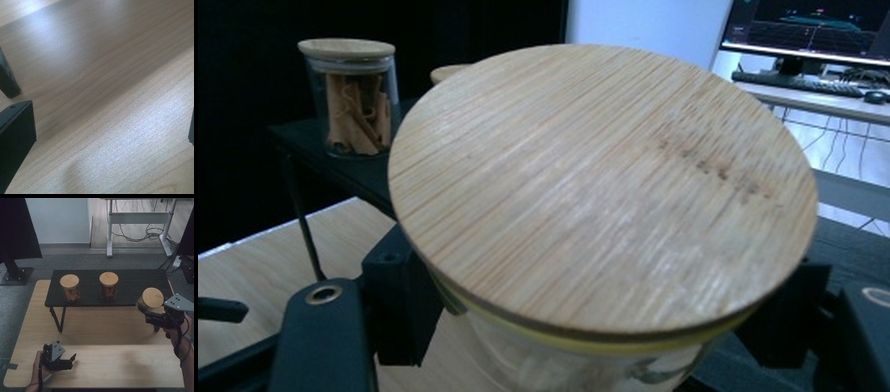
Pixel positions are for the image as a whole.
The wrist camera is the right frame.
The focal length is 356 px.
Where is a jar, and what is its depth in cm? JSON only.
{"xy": [601, 188], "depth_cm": 4.5}
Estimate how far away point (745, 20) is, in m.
1.435
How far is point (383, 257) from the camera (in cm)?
6.7
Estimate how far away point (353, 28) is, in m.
1.204
